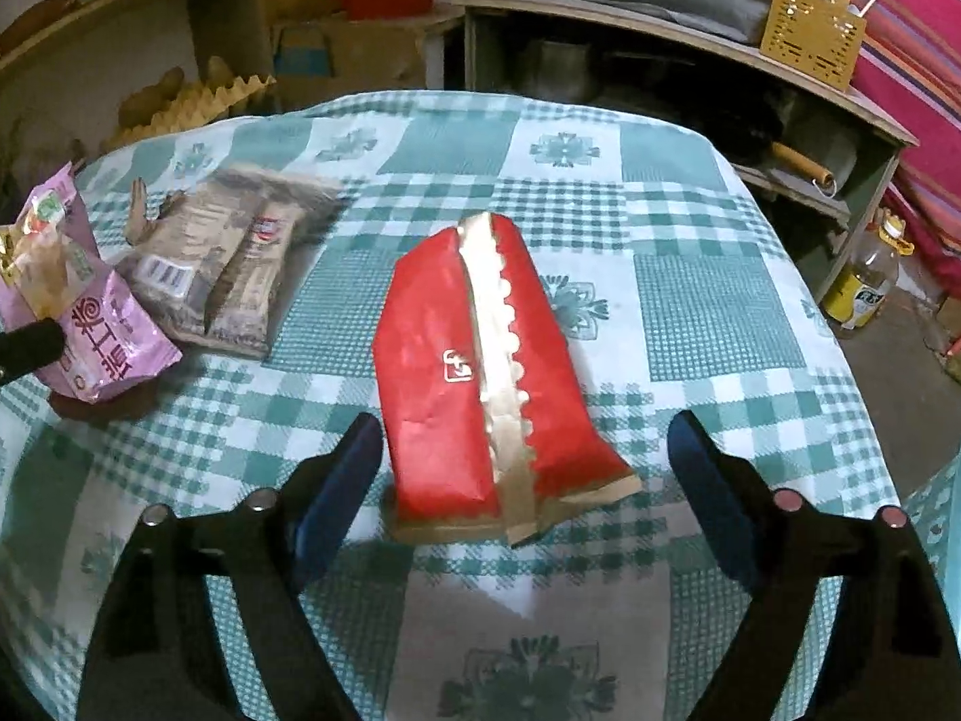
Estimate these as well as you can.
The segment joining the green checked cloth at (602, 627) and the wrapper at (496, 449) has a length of 7cm.
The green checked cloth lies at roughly 9cm from the camera.
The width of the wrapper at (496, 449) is 6cm.
